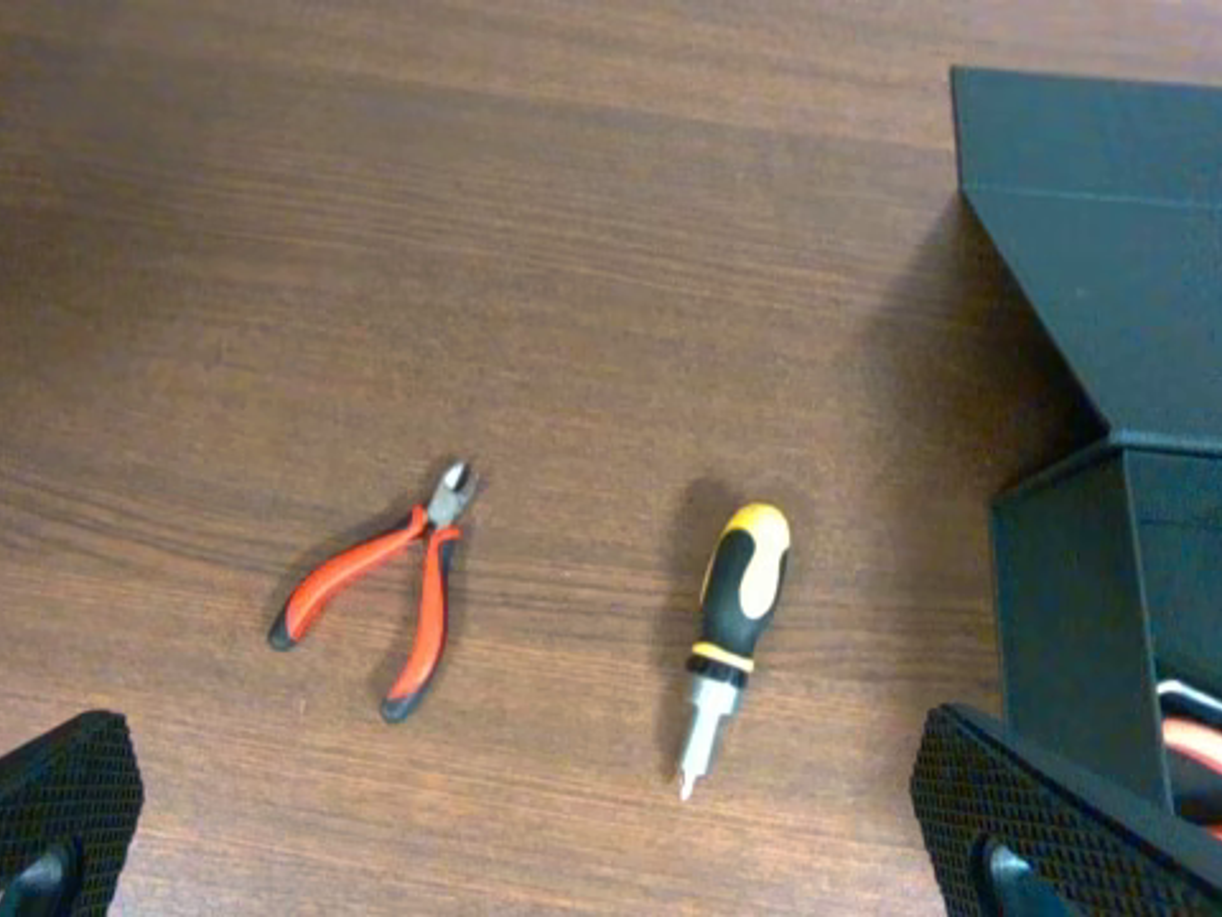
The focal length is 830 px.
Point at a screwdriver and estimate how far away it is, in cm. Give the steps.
Location: (752, 546)
Opposite edges: (680, 773), (769, 505)
Size in the image = sqrt((769 - 680)**2 + (773 - 505)**2) = 282 px
True size ~ 11.2 cm
Depth = focal length * true size / size in the image = 830 * 11.2 / 282 = 33.0 cm
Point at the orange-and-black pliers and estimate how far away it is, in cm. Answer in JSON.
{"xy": [431, 520], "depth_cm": 35.2}
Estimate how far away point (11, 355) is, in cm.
38.4
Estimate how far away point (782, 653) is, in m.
0.346
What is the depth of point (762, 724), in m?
0.337
